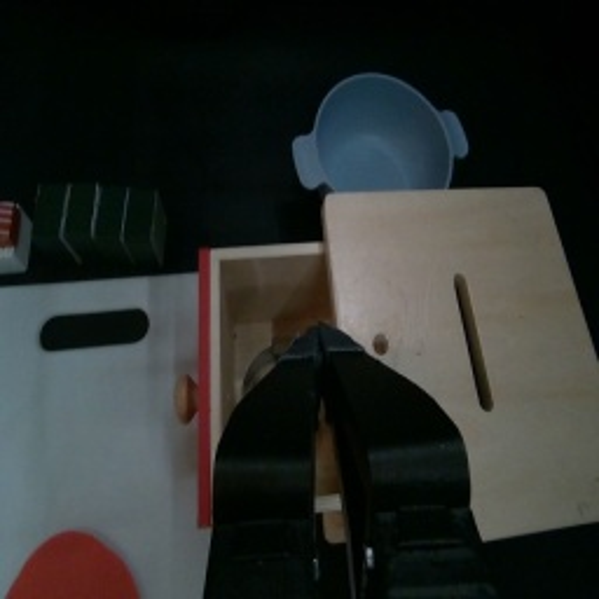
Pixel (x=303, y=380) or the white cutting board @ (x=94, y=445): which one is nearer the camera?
It looks like pixel (x=303, y=380) is nearer.
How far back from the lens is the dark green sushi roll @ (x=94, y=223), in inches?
The dark green sushi roll @ (x=94, y=223) sits about 11.3 inches away.
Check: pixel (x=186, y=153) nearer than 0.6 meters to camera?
Yes.
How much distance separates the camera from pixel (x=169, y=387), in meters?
I'd say 0.292 meters.
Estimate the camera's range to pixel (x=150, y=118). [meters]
I'd estimate 0.375 meters.
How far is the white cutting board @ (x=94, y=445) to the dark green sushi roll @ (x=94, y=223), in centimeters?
I'd say 12.9 centimeters.
